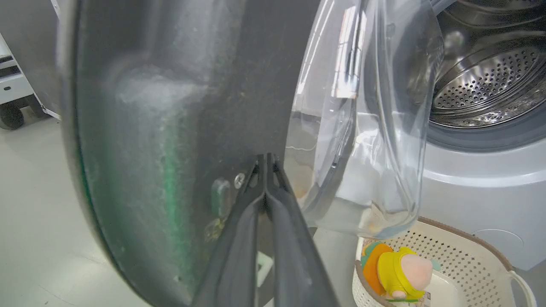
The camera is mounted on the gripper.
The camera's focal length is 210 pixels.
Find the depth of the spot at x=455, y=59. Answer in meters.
0.376
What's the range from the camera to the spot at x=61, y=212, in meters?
0.721
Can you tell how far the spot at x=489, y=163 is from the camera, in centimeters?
41.3
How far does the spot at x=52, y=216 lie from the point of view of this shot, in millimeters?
706
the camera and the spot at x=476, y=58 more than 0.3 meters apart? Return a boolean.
True
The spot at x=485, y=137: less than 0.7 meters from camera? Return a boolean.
True
